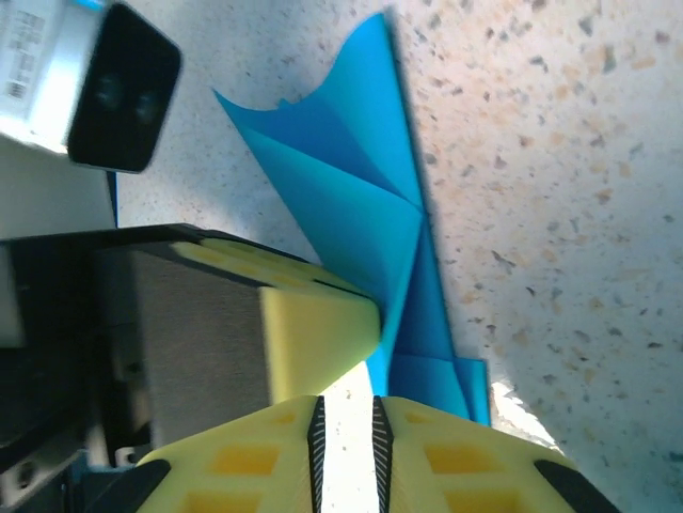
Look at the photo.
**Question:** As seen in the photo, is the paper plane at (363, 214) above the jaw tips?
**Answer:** Yes.

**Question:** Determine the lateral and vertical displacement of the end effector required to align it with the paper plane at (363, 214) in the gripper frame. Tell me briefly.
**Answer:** You'd move 0.5 cm to the right and 2.7 cm up.

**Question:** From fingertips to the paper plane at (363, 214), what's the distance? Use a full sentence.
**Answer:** The Euclidean distance from the gripper fingertips to the paper plane at (363, 214) is 6.2 cm.

